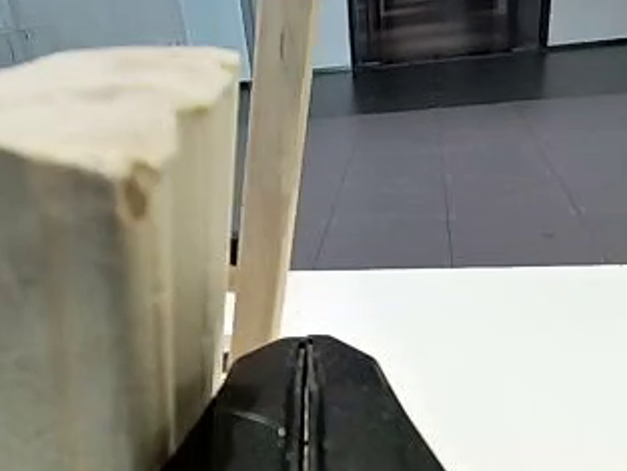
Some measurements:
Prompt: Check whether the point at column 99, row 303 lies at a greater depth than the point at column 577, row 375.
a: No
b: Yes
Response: a

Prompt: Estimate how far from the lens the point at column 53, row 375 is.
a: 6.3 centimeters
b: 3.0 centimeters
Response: a

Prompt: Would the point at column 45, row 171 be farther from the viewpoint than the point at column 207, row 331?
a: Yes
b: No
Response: b

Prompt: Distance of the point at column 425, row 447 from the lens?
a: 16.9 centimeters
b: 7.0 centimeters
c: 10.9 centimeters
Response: b

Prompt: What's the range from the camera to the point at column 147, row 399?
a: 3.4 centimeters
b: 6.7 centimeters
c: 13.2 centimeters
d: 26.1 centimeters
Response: b

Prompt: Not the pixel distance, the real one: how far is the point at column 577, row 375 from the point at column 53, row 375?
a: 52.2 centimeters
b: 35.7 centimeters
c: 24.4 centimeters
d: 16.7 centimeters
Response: b

